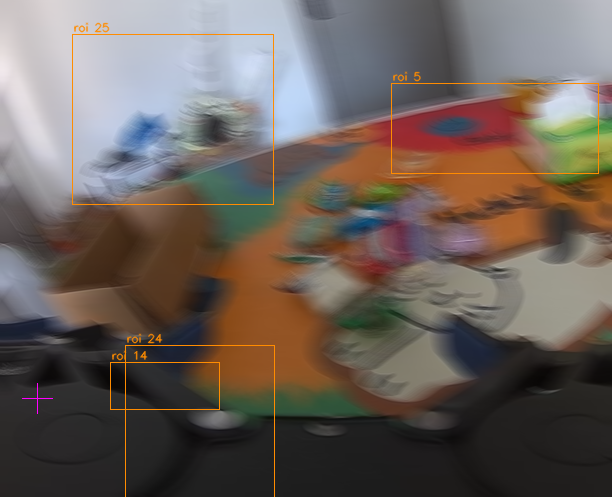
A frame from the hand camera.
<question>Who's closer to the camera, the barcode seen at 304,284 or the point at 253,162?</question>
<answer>The barcode seen at 304,284, it seems.</answer>
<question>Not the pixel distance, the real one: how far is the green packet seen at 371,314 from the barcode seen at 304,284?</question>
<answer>About 8.3 cm apart.</answer>
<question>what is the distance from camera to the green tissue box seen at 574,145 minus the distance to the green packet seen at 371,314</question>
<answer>The green tissue box seen at 574,145 is 4.6 cm farther back.</answer>
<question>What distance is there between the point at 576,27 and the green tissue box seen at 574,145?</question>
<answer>Approximately 76.7 cm.</answer>
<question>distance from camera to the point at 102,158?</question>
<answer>Close to 224.1 cm.</answer>
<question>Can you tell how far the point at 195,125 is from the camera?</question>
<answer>Estimated at 175.2 cm.</answer>
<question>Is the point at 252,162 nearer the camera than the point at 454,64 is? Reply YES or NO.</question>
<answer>YES</answer>
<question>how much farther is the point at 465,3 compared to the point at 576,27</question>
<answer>69.8 cm, approximately.</answer>
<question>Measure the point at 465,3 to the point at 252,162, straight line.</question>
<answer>That's roughly 154.0 cm.</answer>
